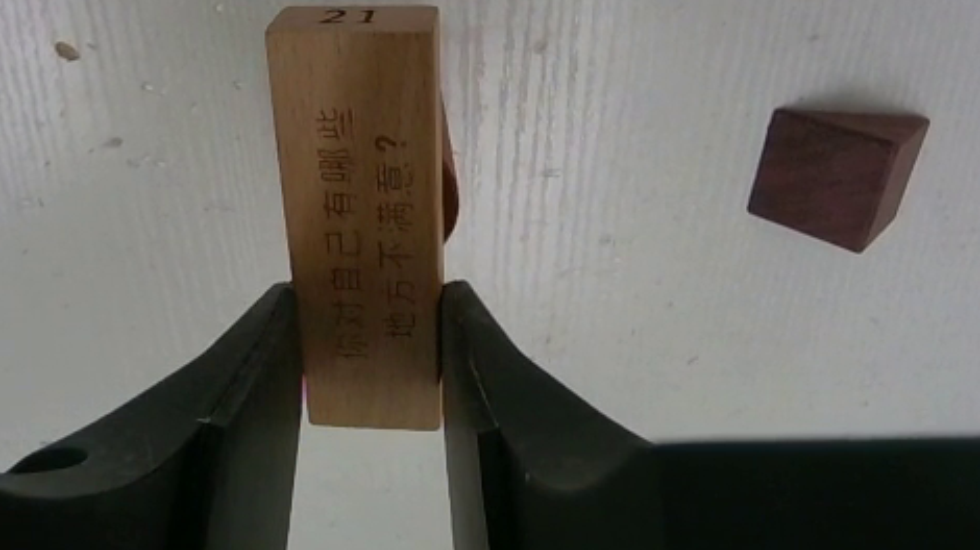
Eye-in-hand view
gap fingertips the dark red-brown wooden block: 4.8 inches
